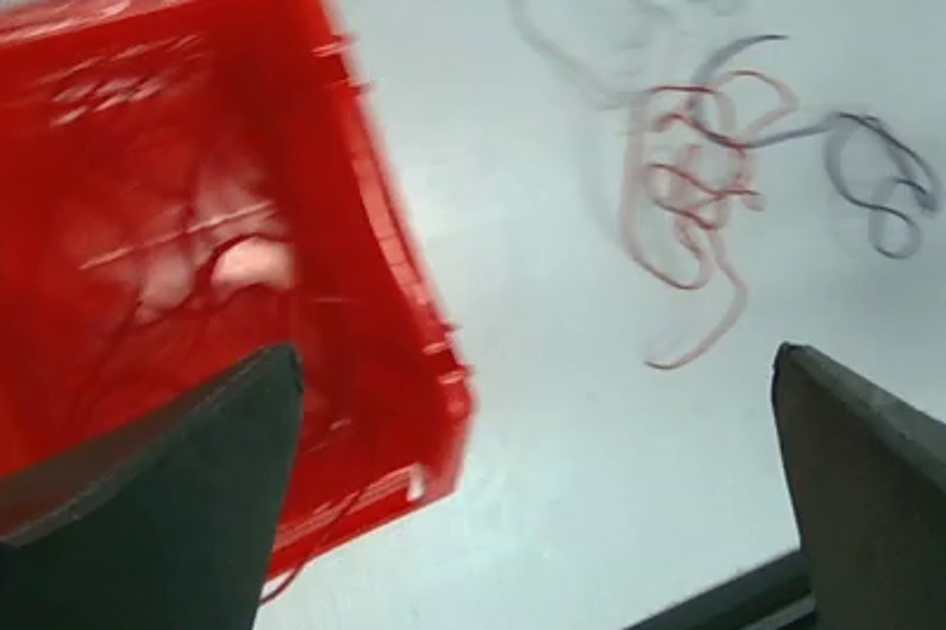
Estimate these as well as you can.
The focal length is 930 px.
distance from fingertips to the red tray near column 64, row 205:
20.6 centimetres
